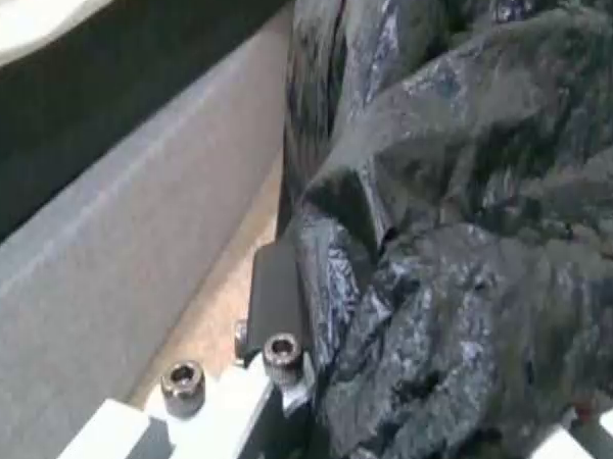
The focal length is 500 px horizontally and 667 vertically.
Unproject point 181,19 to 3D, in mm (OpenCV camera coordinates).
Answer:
(-147, -184, 573)

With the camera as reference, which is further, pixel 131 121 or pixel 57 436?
pixel 131 121

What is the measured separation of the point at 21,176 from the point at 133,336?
17.4 centimetres

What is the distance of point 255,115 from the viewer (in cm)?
74.3

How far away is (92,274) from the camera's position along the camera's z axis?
0.479 metres

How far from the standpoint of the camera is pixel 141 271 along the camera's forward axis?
0.540m

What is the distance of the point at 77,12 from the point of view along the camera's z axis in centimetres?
41.0

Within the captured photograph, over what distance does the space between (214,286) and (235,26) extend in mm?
266

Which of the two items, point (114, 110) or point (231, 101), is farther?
point (231, 101)

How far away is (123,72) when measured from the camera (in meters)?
0.511

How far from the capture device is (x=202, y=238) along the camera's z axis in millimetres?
638

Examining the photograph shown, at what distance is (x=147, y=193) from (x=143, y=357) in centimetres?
14.0

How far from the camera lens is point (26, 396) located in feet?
1.412

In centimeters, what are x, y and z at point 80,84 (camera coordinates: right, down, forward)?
(-21.9, -10.6, 46.9)

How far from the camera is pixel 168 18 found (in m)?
0.551

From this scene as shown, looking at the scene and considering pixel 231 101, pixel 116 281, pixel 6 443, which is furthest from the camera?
pixel 231 101

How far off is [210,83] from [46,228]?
26.2cm

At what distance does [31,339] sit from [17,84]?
16.8cm

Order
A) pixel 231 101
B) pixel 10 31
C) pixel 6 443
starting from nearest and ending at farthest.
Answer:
1. pixel 10 31
2. pixel 6 443
3. pixel 231 101

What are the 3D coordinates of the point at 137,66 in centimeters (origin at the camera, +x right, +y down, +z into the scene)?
(-18.3, -13.2, 52.7)

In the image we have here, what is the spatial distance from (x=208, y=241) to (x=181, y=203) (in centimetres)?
7.4

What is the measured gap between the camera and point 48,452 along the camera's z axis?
456 mm
